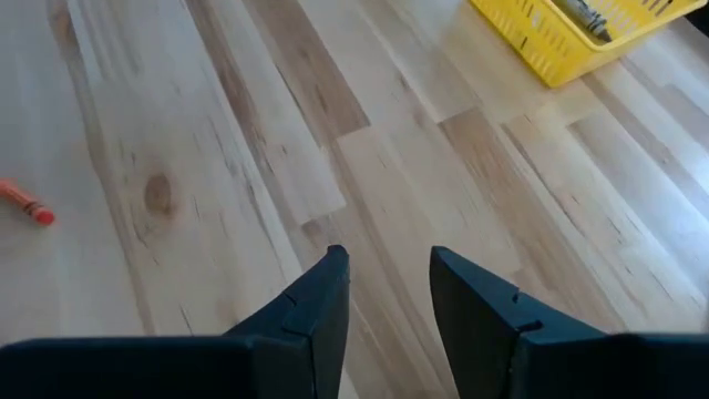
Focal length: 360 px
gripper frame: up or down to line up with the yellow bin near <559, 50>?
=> Up
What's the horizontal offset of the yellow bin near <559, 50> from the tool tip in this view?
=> 13.2 centimeters to the right
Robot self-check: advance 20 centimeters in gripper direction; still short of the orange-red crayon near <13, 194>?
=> No
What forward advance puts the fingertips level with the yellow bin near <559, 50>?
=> About 18.2 centimeters
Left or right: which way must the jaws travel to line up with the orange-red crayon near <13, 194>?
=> Left
